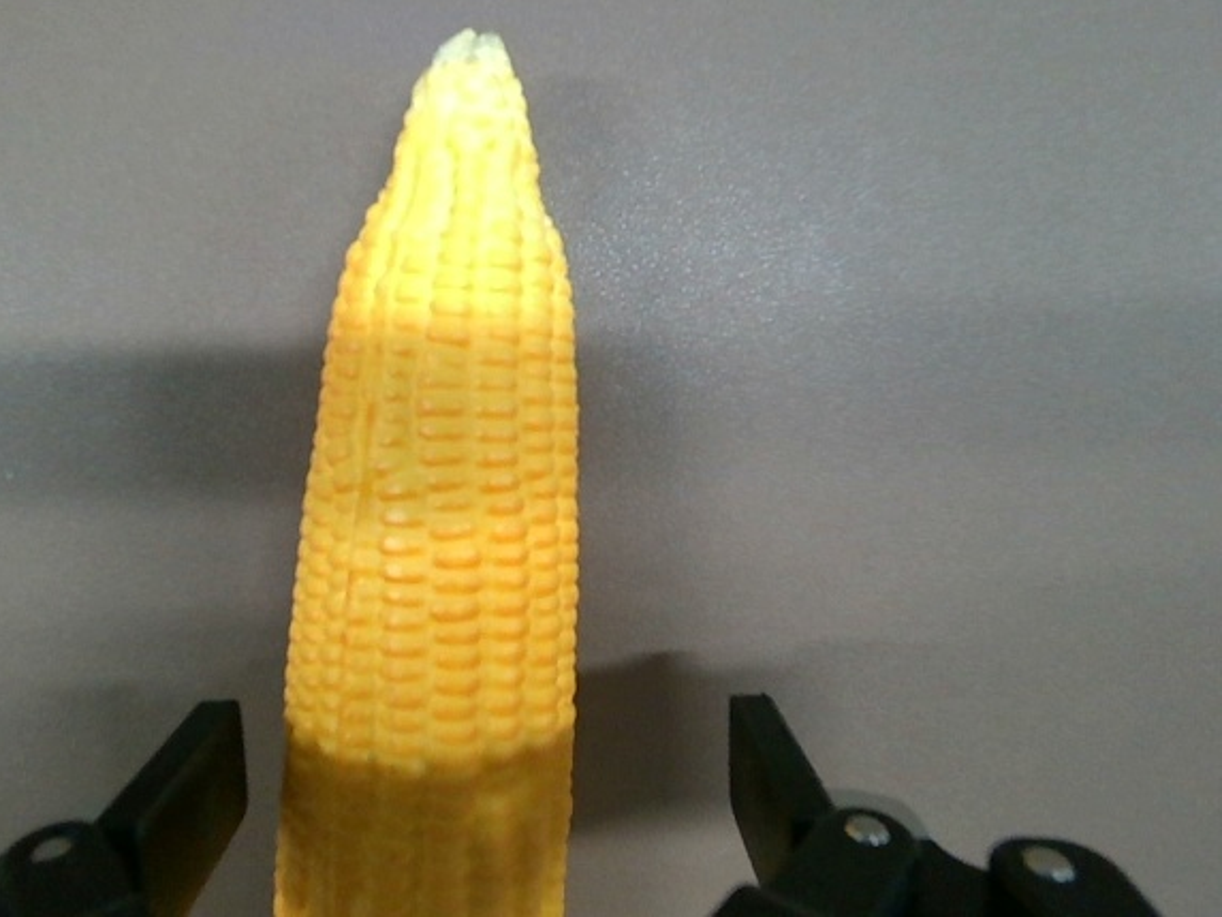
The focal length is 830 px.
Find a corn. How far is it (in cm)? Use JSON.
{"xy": [432, 535], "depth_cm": 12.1}
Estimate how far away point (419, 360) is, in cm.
12.3
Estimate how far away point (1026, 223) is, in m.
0.15
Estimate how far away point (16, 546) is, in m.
0.15
